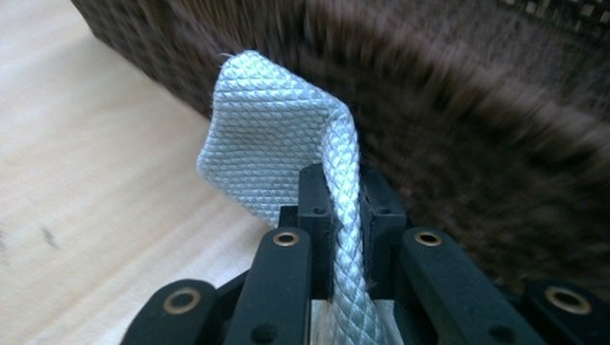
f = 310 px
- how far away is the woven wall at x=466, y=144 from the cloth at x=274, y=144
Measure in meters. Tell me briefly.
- 0.062 m or so.
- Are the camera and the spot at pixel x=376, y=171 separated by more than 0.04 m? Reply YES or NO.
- YES
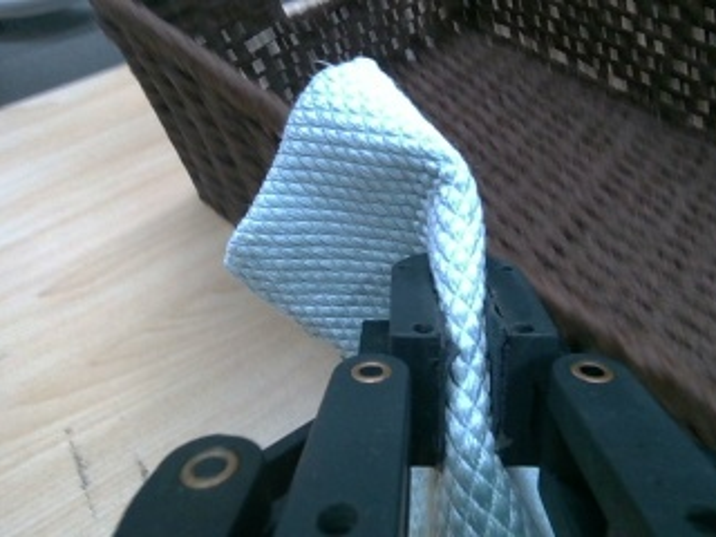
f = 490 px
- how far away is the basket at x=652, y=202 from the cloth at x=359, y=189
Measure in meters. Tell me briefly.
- 0.229 m or so.
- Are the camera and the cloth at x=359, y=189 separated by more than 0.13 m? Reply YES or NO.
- NO
